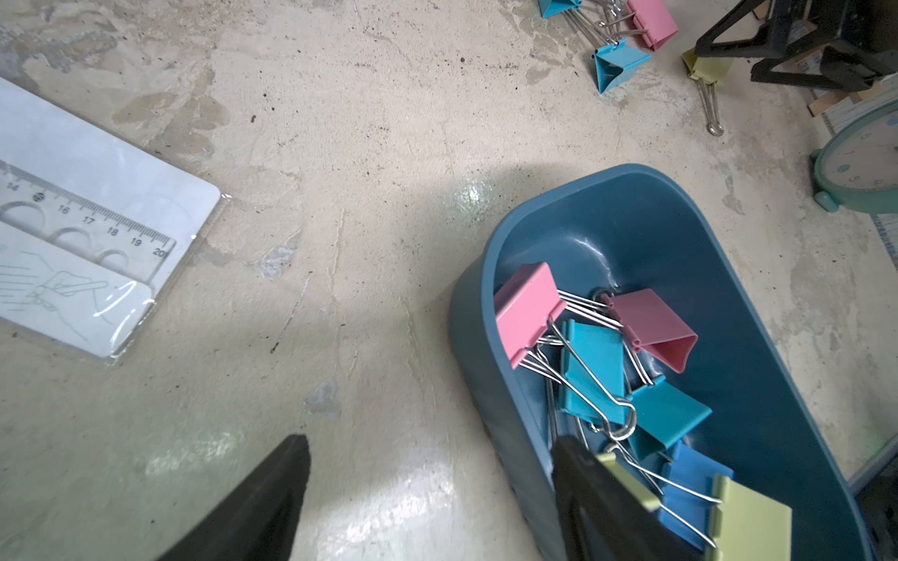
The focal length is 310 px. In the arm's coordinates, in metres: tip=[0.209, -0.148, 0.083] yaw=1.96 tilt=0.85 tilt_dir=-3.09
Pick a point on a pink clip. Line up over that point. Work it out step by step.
Pink clip: pixel (656, 330)
Going straight down, the gripper lands at: (392, 425)
Gap right in the picture ≈ 0.154 m
Gap up in the picture ≈ 0.046 m
Picture right, in the arm's axes = (cos(yaw), sin(yaw)) = (cos(1.96), sin(1.96)) = (-0.379, 0.925)
Picture up, in the arm's axes = (-sin(yaw), cos(yaw)) = (-0.925, -0.379)
Move = gap right * picture right + gap up * picture up = 0.154 * (-0.379, 0.925) + 0.046 * (-0.925, -0.379) = (-0.101, 0.125) m
Target = tip + move = (0.209, -0.148) + (-0.101, 0.125) = (0.108, -0.023) m
Distance to move = sqrt((-0.101)^2 + 0.125^2) = 0.161 m
Lined up before the move (within 0.02 m)? 0.161 >= 0.02, so no
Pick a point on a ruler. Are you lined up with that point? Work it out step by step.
Ruler: pixel (73, 223)
Going straight down, the gripper lands at: (392, 425)
Gap right in the picture ≈ -0.137 m
Gap up in the picture ≈ 0.077 m
Picture right, in the arm's axes = (cos(yaw), sin(yaw)) = (cos(1.96), sin(1.96)) = (-0.379, 0.925)
Picture up, in the arm's axes = (-sin(yaw), cos(yaw)) = (-0.925, -0.379)
Move = gap right * picture right + gap up * picture up = -0.137 * (-0.379, 0.925) + 0.077 * (-0.925, -0.379) = (-0.019, -0.156) m
Target = tip + move = (0.209, -0.148) + (-0.019, -0.156) = (0.190, -0.304) m
Distance to move = sqrt((-0.019)^2 + (-0.156)^2) = 0.157 m
Lined up (within 0.02 m)? 0.157 >= 0.02, so no
